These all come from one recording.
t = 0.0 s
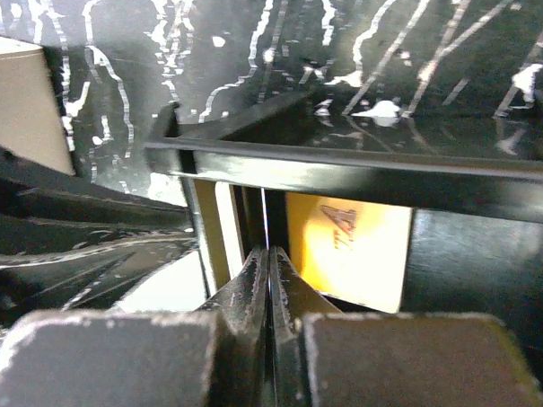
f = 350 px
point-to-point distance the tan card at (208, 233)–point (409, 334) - 11.6 cm
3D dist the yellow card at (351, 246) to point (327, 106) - 6.2 cm
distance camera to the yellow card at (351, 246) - 15.4 cm
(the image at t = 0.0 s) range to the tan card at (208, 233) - 14.3 cm
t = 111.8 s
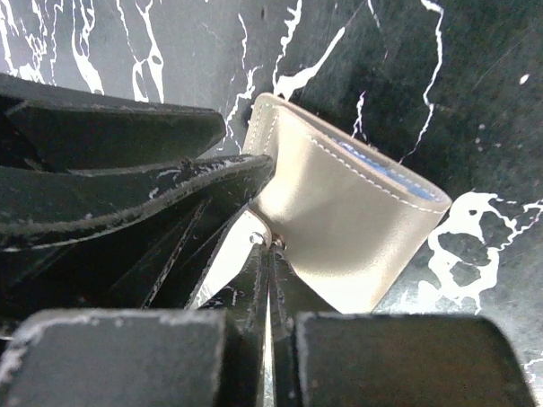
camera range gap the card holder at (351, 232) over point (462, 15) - 3.3 cm
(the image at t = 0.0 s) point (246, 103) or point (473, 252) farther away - point (246, 103)
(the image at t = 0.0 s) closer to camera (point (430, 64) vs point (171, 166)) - point (171, 166)
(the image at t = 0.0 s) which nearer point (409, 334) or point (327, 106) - point (409, 334)
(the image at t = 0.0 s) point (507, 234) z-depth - 13.6 cm
